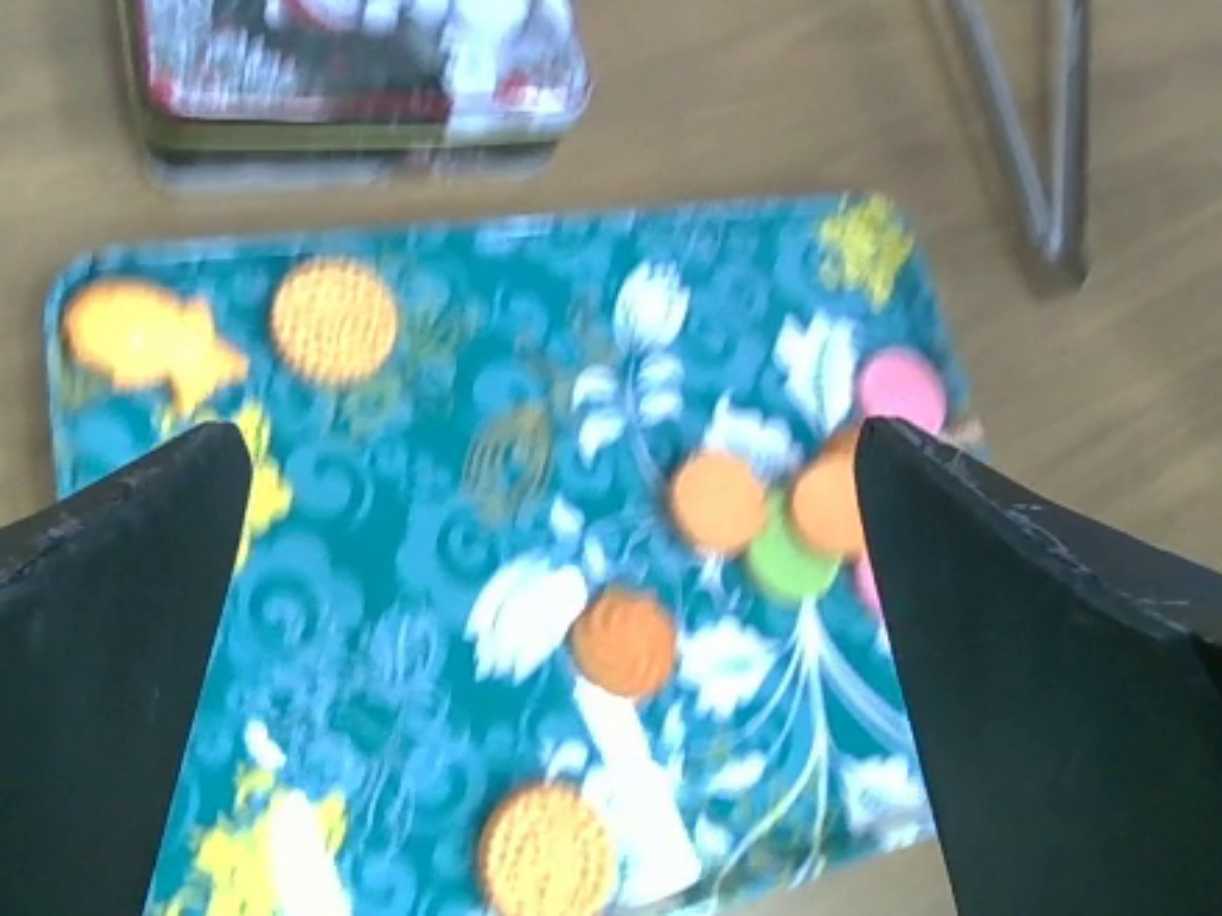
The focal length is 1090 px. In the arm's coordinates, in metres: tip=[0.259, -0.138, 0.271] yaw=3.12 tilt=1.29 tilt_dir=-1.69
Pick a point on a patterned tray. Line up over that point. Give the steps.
Patterned tray: at (443, 505)
Going straight down, the gripper lands at: (317, 646)
Gap right in the image ~ 0.043 m
Gap up in the image ~ 0.053 m
Image right, in the arm's axes = (cos(yaw), sin(yaw)) = (cos(3.12), sin(3.12)) = (-1.000, 0.022)
Image up, in the arm's axes = (-sin(yaw), cos(yaw)) = (-0.022, -1.000)
Move = gap right * image right + gap up * image up = 0.043 * (-1.000, 0.022) + 0.053 * (-0.022, -1.000) = (-0.044, -0.052) m
Goal = tip + move = (0.259, -0.138) + (-0.044, -0.052) = (0.215, -0.190) m
Distance to move = sqrt((-0.044)**2 + (-0.052)**2) = 0.068 m
Lined up before the move (within 0.02 m)? 0.068 >= 0.02, so no
